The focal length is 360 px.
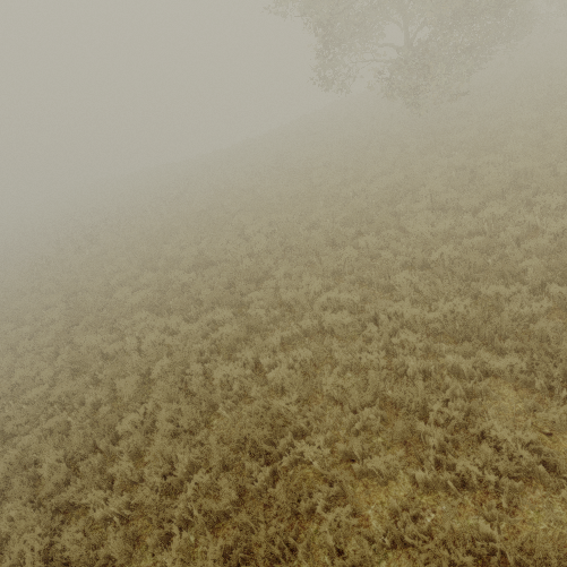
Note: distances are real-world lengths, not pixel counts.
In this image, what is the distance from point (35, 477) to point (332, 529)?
596 centimetres

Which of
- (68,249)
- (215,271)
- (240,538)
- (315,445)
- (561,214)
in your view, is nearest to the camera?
(240,538)

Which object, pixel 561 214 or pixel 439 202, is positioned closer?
pixel 561 214

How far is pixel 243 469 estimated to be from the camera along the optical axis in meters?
5.32

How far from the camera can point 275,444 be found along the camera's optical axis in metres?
5.66

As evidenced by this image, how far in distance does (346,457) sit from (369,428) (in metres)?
0.60

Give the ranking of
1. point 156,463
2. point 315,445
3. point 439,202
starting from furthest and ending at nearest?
point 439,202 → point 156,463 → point 315,445

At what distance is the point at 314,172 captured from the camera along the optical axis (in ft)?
55.6

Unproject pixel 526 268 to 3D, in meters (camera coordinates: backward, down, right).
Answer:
(-7.42, -0.29, 4.78)

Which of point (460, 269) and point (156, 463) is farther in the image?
point (460, 269)

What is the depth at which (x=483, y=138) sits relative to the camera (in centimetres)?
1364

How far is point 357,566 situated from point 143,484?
3.35 meters

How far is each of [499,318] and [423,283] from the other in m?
1.78

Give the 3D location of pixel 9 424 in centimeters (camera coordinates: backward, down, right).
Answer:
(-771, 315, -611)

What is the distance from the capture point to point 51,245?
77.3 ft

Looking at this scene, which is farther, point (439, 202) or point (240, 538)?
point (439, 202)

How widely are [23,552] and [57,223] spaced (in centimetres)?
3426

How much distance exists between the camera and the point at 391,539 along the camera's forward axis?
427cm

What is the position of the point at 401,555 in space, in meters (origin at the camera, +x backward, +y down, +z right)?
(-4.12, 3.06, 1.32)

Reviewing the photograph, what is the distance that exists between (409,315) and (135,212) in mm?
21562

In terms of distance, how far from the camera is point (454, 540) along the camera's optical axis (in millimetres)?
4091
